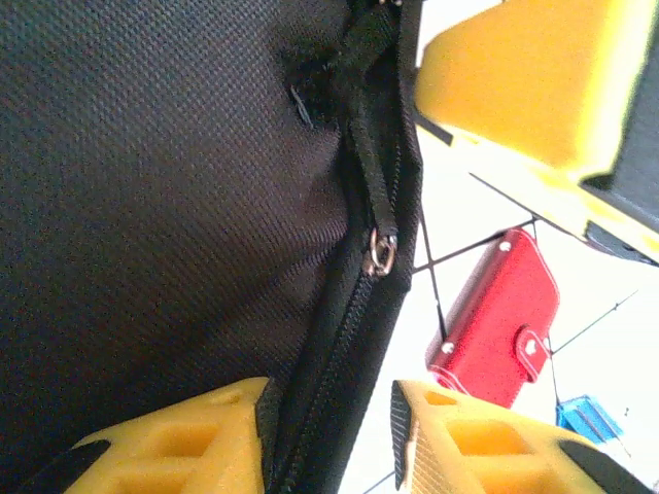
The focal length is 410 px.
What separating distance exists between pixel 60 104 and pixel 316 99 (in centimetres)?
7.0

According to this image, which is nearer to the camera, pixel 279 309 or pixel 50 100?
pixel 50 100

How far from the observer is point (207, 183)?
10.8 cm

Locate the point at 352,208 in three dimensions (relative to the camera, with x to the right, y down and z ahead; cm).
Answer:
(0.8, -1.3, 13.0)

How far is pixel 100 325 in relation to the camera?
0.306 ft

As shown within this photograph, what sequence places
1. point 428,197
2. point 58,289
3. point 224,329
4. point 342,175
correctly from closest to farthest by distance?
point 58,289, point 224,329, point 342,175, point 428,197

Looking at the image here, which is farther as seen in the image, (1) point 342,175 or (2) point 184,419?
(1) point 342,175

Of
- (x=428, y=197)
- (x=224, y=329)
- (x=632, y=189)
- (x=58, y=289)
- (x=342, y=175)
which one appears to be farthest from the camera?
(x=428, y=197)

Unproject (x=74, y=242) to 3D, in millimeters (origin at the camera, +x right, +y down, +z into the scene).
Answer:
(-57, -2, 92)

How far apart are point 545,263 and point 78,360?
26.1 centimetres

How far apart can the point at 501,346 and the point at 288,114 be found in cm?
19.1

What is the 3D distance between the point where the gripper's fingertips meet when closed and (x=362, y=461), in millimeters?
135

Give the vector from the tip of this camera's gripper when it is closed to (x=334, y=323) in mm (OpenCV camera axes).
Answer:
(1, -12, 27)

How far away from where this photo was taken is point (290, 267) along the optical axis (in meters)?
0.119

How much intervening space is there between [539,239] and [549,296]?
4.0 centimetres

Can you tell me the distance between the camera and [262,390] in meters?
0.084

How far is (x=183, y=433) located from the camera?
0.236 feet

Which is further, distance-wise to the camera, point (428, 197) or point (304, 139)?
point (428, 197)

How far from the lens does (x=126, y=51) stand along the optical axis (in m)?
0.099

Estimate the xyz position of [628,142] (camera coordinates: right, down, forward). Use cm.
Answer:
(4.3, -1.5, 5.7)

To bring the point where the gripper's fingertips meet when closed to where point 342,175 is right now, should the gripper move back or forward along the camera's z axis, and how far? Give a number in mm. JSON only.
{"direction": "forward", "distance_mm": 39}

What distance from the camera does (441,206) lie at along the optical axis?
0.747 feet

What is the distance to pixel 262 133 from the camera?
0.391ft

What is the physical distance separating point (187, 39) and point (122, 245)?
0.058 m

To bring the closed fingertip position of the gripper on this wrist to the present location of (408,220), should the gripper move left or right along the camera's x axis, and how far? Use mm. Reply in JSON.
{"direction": "right", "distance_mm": 24}

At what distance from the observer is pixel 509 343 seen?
9.62 inches
